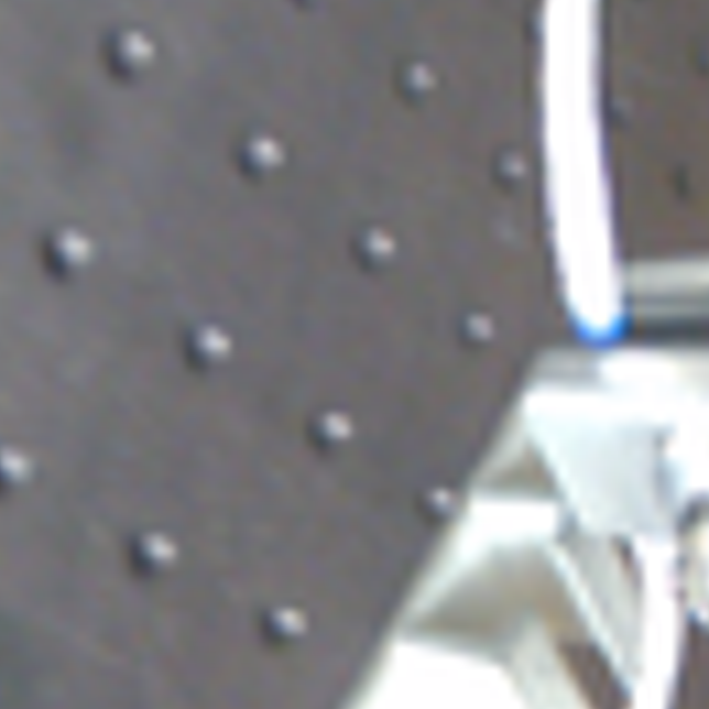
**Question:** Judging by depth only, is point (201, 59) nearer to the viewer than point (529, 223)? (Y/N)
**Answer:** Y

**Question:** farther from camera: point (299, 321) than point (507, 321)? (Y/N)
**Answer:** N

**Question:** How far does the camera sit from point (376, 561), in cm?
**Answer:** 19.0

**Question:** depth from camera for point (310, 70)
Give it in cm.
**Answer:** 18.5

**Question:** Guess how far point (223, 659) is from the lens. Give it in cm.
**Answer:** 17.1

